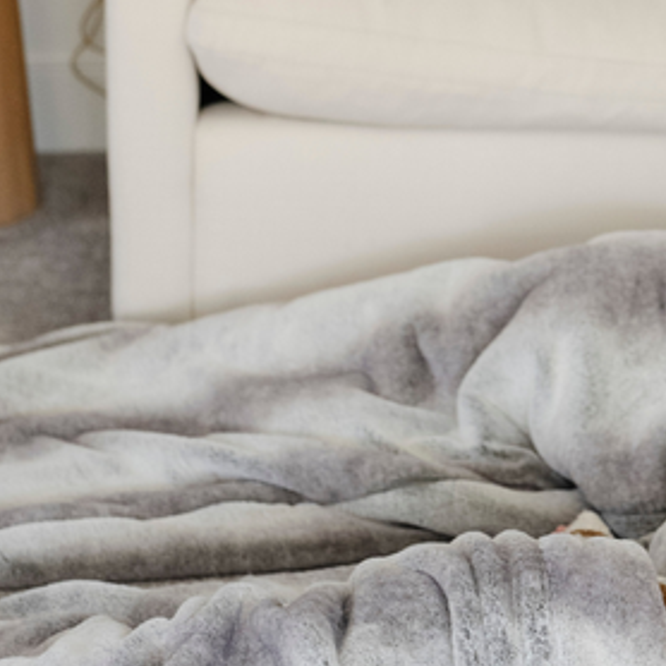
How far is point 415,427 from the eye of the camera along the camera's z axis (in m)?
1.90

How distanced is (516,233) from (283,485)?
0.55m

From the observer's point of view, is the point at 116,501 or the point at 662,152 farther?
the point at 662,152

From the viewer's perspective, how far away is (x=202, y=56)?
209 centimetres

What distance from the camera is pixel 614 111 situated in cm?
210

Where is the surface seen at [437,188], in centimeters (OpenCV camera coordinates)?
(14, -20, 217)

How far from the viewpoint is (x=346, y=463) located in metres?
1.84

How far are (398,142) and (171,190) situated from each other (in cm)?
31

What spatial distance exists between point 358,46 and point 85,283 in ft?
2.23

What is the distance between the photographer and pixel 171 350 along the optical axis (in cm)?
204

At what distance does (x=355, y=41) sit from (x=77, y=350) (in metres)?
0.53

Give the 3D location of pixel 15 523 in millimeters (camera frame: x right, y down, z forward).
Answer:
(-345, 208, 1776)

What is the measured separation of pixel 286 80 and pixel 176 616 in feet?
2.81

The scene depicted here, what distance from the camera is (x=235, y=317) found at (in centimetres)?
205

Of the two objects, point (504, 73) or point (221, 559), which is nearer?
point (221, 559)

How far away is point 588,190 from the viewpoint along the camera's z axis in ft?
7.13

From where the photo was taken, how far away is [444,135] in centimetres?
215

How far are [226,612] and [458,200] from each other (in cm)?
89

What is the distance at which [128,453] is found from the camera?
1.88m

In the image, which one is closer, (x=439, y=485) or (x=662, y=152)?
(x=439, y=485)

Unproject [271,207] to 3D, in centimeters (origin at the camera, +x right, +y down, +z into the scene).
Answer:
(-8, -17, 217)
